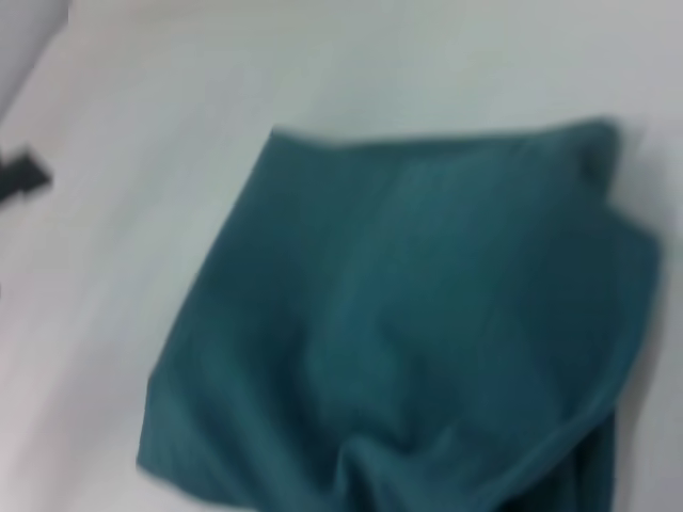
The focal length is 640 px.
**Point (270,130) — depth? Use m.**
0.493m

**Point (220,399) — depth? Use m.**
0.344m

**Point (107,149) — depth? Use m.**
0.645m

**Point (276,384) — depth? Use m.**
0.338m

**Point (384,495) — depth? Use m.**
0.276m

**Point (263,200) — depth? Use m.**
0.424m

